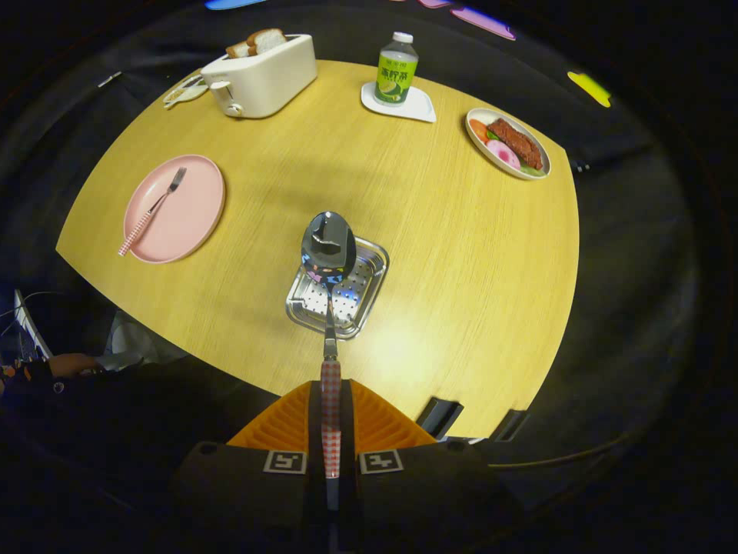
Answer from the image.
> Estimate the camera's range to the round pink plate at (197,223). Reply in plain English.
In this image, the depth of the round pink plate at (197,223) is roughly 30.4 centimetres.
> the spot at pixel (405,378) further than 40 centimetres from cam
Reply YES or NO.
NO.
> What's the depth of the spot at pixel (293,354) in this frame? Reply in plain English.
The distance between the lens and the spot at pixel (293,354) is 30.3 centimetres.
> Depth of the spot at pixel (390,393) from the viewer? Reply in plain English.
The z-distance from the camera to the spot at pixel (390,393) is 30.7 centimetres.
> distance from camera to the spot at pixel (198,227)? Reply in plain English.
The distance between the lens and the spot at pixel (198,227) is 30.3 centimetres.
